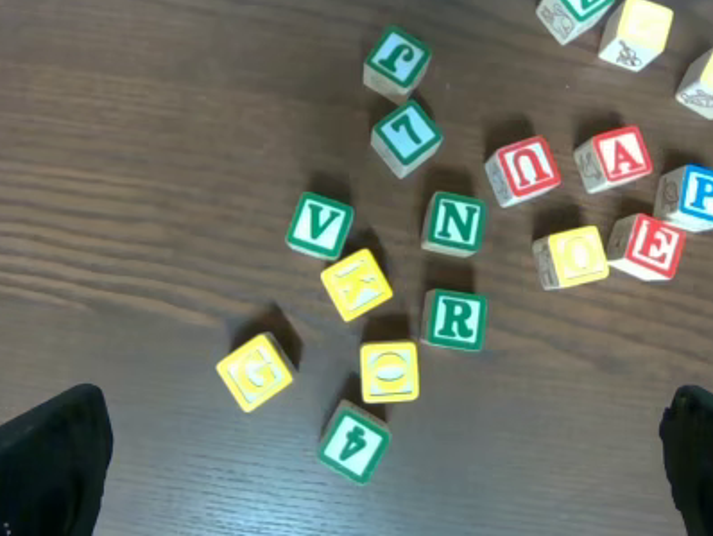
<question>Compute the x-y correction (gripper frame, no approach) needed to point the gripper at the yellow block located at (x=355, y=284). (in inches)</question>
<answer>left 0.6 in / down 4.0 in</answer>
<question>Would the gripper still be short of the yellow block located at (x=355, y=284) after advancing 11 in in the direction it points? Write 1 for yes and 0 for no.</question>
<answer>0</answer>
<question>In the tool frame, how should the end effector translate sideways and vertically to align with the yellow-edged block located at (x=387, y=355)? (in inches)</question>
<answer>right 0.1 in / down 5.2 in</answer>
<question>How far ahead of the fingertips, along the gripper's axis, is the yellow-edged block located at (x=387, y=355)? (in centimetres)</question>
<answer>17.4 cm</answer>
